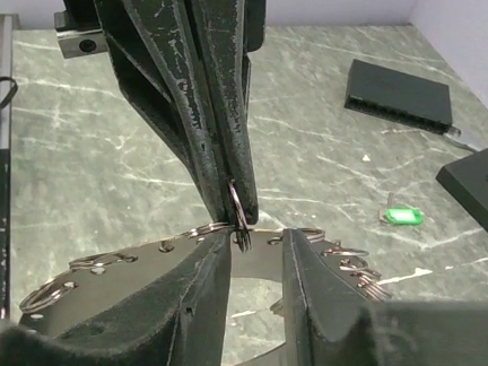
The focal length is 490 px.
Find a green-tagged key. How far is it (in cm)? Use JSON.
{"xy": [401, 216], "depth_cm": 60.1}
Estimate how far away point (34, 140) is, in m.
0.576
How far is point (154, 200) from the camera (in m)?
0.551
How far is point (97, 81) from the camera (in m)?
0.667
